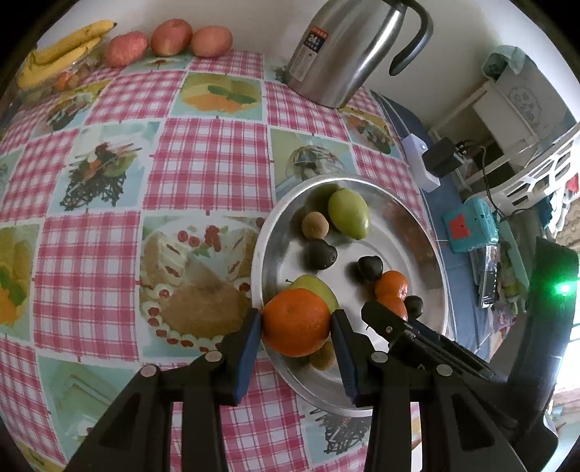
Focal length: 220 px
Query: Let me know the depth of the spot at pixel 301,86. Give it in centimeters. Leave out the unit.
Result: 26
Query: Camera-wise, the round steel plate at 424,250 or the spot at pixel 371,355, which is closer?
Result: spot at pixel 371,355
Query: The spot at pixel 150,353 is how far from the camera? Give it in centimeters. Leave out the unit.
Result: 13
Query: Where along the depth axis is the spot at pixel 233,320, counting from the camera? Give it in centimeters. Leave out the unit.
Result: 16
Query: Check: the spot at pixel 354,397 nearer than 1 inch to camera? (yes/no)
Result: No
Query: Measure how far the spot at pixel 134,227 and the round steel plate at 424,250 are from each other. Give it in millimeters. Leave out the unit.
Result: 302
